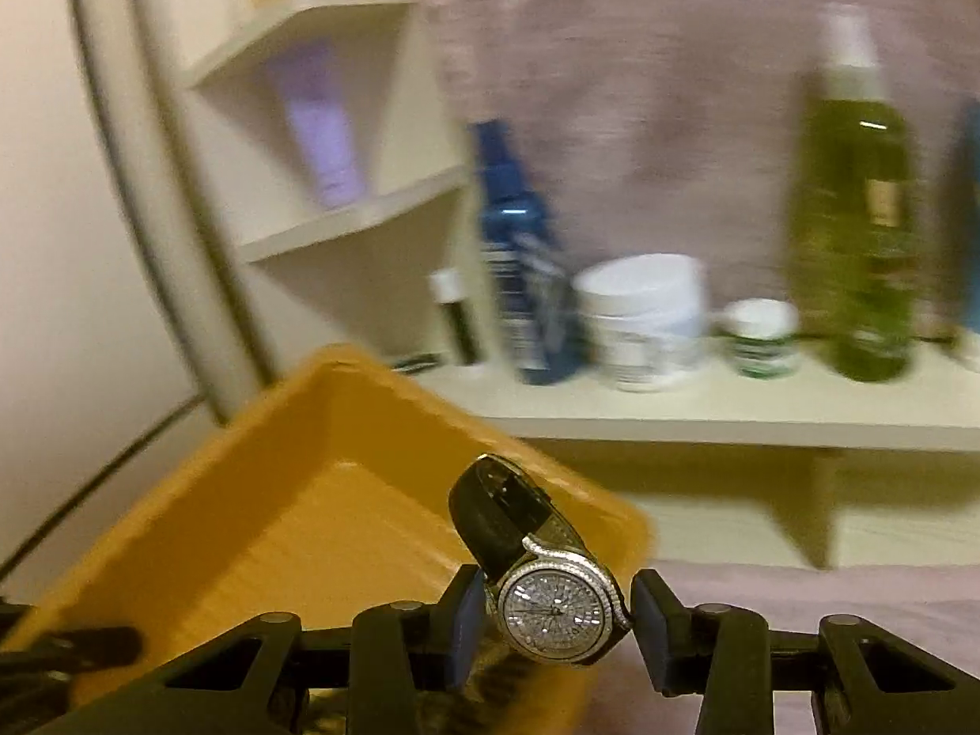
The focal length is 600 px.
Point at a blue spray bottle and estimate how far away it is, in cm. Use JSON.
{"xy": [518, 244], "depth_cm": 30.0}
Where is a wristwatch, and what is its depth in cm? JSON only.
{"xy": [553, 601], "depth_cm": 12.7}
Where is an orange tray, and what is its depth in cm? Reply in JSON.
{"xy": [312, 512], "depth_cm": 31.9}
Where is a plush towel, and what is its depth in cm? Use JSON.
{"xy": [641, 36], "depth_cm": 25.2}
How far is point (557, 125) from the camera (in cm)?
29.8
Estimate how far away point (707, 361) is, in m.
0.318
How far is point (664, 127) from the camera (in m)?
0.277
